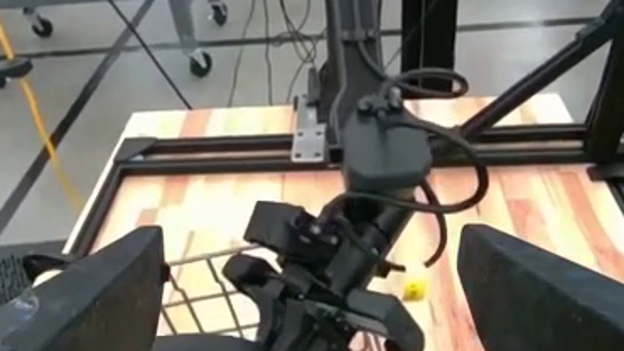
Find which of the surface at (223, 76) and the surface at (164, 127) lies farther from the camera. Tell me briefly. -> The more distant is the surface at (223, 76).
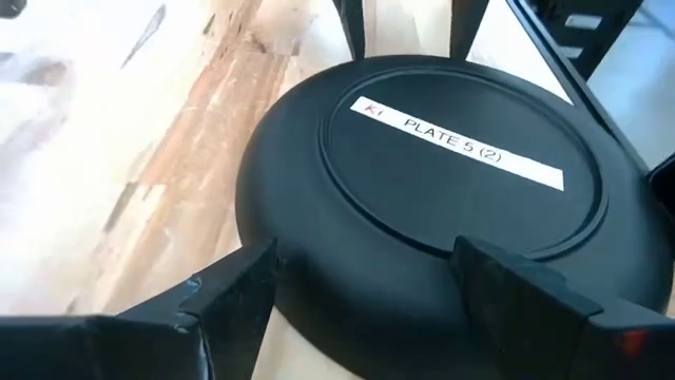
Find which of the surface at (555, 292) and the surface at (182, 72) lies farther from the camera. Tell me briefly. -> The more distant is the surface at (182, 72).
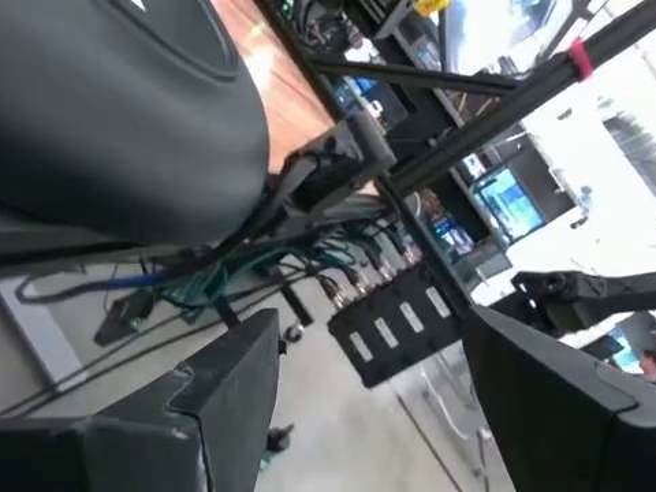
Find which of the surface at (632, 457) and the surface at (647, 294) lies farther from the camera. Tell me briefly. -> The more distant is the surface at (647, 294).
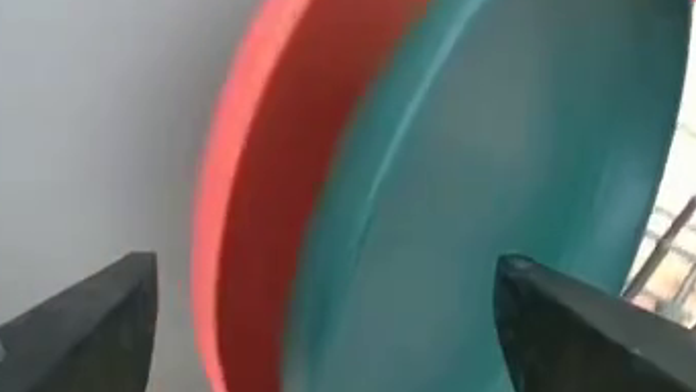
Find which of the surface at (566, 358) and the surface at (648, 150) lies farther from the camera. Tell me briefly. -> The more distant is the surface at (648, 150).
